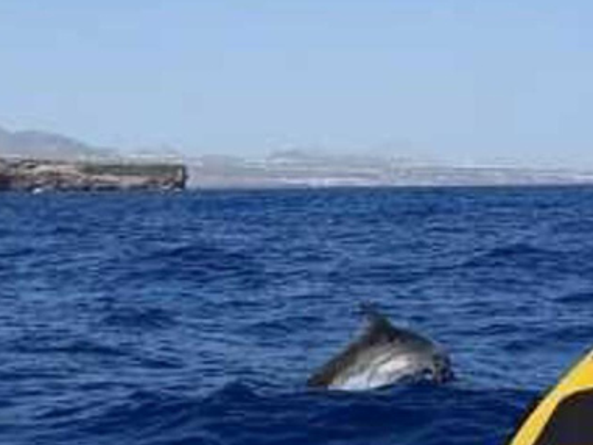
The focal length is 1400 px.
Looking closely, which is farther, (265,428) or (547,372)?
(547,372)

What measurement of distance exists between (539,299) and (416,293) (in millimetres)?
2249

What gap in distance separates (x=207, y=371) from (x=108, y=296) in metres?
7.74

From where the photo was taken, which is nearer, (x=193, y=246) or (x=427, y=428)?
(x=427, y=428)

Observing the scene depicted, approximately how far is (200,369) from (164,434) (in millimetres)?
3225

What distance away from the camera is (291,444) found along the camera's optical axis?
396 inches

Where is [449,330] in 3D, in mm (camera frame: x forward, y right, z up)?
(16192, 1774, -1258)

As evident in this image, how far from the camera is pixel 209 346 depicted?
15.3m

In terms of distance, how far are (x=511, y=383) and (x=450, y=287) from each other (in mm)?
8928

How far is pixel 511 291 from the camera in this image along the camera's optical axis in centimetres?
2011

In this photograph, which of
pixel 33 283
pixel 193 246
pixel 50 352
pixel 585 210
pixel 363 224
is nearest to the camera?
pixel 50 352

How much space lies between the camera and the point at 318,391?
1209 cm

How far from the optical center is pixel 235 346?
1526 cm

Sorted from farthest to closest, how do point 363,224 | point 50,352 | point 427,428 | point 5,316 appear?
point 363,224 > point 5,316 > point 50,352 > point 427,428

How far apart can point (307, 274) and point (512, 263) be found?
4.10 m

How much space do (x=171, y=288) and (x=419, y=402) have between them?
37.1ft

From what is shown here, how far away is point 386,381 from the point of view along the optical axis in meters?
12.2

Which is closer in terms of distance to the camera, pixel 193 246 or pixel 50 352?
pixel 50 352

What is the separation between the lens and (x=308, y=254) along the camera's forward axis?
2992cm

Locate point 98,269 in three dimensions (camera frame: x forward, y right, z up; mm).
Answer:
(26732, -3776, -908)

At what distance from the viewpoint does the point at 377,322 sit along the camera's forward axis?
1265 centimetres

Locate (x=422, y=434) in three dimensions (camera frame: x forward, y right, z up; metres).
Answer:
(10.19, 0.92, -1.56)

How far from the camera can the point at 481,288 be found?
68.4 ft
